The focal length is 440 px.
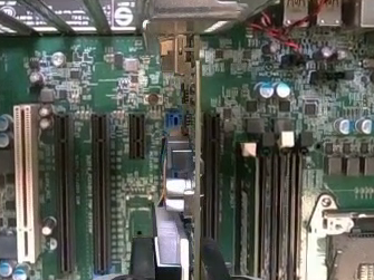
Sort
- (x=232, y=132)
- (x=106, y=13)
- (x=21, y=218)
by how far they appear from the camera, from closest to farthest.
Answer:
(x=106, y=13) < (x=21, y=218) < (x=232, y=132)

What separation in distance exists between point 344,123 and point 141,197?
0.392 ft

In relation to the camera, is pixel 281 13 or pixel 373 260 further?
pixel 373 260

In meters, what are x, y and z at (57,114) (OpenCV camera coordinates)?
(-0.070, -0.014, 0.231)

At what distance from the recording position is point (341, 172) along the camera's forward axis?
25.8cm

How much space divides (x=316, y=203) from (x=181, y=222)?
134 mm

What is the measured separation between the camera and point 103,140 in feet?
0.778

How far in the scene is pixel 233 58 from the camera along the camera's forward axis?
24.7 centimetres

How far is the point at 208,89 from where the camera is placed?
9.74 inches

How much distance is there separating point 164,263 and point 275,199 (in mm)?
140

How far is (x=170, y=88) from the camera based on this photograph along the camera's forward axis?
0.245 meters

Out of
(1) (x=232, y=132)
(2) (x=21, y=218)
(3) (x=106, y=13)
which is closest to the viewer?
(3) (x=106, y=13)

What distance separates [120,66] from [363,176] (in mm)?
152

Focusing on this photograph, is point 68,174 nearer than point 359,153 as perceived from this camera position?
Yes

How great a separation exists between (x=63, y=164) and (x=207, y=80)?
93 mm

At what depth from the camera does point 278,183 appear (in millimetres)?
256

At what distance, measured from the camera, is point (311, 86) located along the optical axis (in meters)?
0.254

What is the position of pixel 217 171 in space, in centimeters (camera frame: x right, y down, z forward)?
(1.6, 1.7, 24.7)

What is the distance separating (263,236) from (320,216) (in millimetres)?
35

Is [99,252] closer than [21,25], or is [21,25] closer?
[21,25]

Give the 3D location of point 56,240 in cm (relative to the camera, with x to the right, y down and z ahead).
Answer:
(-7.4, 5.7, 24.5)

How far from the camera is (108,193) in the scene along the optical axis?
9.60 inches

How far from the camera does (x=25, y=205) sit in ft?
0.756
